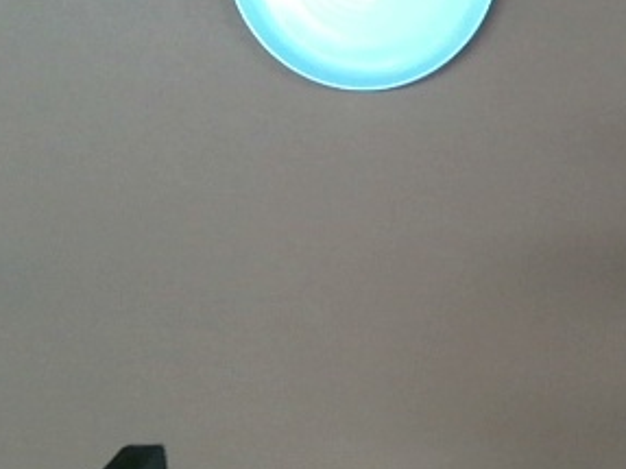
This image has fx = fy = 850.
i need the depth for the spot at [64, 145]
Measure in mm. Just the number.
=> 649
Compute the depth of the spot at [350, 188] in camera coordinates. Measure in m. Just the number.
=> 0.62
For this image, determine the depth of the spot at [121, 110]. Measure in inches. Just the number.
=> 25
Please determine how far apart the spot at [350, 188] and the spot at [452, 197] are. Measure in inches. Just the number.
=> 3
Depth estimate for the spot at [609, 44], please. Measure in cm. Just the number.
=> 56
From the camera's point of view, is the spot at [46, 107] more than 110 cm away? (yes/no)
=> no
